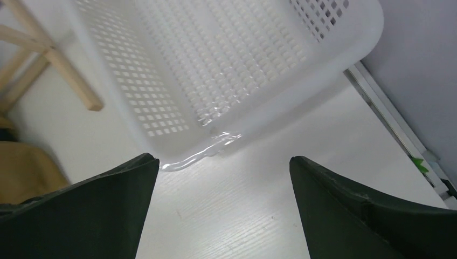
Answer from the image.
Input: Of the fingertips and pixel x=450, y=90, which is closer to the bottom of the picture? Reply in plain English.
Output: The fingertips are closer to the bottom edge than pixel x=450, y=90.
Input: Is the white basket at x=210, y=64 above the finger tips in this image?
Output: Yes.
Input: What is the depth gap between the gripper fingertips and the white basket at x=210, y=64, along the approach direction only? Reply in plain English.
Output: Around 215 millimetres forward.
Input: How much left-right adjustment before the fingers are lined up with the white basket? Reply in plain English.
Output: Should be 22 millimetres left.
